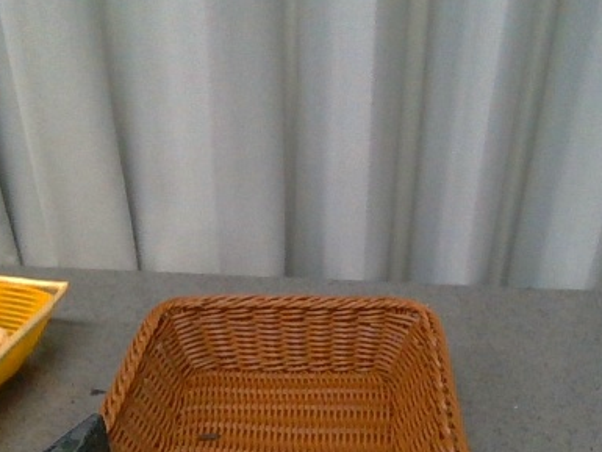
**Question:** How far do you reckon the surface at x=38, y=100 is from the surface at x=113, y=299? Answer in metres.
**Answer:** Straight line: 0.214 m.

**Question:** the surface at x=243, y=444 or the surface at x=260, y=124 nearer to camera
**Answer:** The surface at x=243, y=444 is nearer.

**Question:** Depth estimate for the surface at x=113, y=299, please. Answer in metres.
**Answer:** About 0.671 m.

